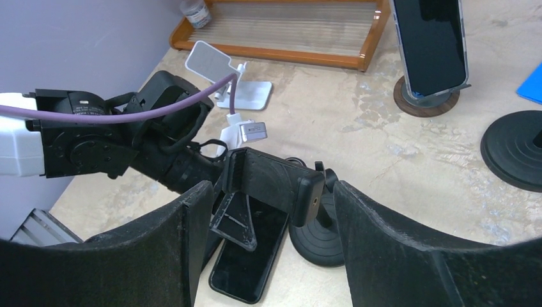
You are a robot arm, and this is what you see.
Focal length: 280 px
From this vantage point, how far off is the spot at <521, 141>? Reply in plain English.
The spot at <521, 141> has a depth from the camera of 0.346 meters.
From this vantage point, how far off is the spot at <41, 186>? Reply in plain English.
The spot at <41, 186> has a depth from the camera of 0.602 meters.
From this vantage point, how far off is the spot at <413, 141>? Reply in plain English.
The spot at <413, 141> has a depth from the camera of 0.410 meters.
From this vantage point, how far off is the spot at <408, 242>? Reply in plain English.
The spot at <408, 242> has a depth from the camera of 0.069 meters.
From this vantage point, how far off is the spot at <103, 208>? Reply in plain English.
The spot at <103, 208> has a depth from the camera of 0.549 meters.
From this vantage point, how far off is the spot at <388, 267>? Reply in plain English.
The spot at <388, 267> has a depth from the camera of 0.079 meters.
